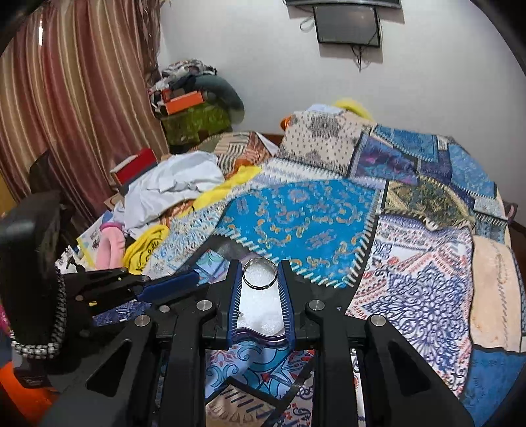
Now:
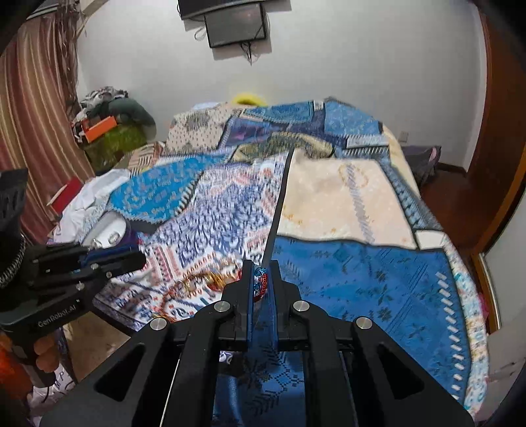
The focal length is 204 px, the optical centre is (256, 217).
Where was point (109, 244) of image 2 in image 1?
[259, 318]
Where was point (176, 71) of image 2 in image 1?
[276, 59]
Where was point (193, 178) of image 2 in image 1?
[365, 227]
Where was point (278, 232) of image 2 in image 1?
[473, 342]
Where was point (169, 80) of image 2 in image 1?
[267, 66]
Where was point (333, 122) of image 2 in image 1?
[459, 172]
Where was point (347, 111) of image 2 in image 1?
[470, 163]
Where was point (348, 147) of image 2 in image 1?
[475, 209]
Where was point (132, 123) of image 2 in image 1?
[219, 103]
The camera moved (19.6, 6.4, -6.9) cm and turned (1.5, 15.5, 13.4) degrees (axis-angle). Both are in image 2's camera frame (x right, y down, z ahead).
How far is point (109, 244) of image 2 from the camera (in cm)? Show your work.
Same point in image 1: (259, 318)
Lens distortion: too large to triangulate
Depth by eye: about 24.2 cm
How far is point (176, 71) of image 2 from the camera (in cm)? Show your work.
Same point in image 1: (276, 59)
Lens distortion: too large to triangulate
Depth by eye: about 119.2 cm
